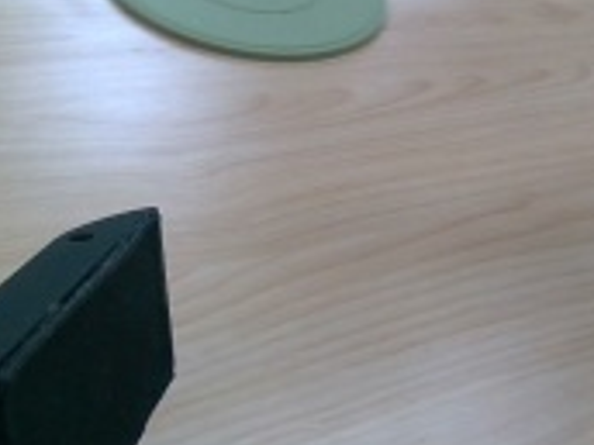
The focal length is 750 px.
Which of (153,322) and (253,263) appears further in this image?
(253,263)

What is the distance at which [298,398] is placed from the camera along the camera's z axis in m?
0.248

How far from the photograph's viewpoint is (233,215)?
30.0 cm

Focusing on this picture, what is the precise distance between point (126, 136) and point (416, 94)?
0.484 ft

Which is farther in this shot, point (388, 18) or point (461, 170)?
point (388, 18)

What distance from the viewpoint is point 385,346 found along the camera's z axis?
0.878 feet

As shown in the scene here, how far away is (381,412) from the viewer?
9.79 inches

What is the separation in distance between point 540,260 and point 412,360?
0.085 meters

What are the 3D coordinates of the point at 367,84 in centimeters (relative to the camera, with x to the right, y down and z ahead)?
(3.7, -7.1, 38.2)

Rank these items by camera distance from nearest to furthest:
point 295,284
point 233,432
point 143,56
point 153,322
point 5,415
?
point 5,415, point 153,322, point 233,432, point 295,284, point 143,56

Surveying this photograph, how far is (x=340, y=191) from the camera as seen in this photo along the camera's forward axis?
1.054 feet

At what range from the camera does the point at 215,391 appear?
0.804ft

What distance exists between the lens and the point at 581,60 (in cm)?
44.6

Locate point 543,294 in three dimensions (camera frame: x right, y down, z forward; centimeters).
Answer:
(10.2, 3.0, 29.8)

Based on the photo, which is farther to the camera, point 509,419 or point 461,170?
point 461,170

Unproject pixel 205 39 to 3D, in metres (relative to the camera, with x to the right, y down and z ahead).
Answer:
(-0.043, -0.090, 0.378)

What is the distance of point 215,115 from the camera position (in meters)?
0.343

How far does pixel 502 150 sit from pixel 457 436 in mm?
166

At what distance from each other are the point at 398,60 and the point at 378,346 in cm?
19.4

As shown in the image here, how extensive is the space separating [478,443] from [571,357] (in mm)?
59

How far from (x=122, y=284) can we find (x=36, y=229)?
0.685ft

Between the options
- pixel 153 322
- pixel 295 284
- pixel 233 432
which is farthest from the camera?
pixel 295 284

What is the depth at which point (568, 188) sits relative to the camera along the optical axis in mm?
351
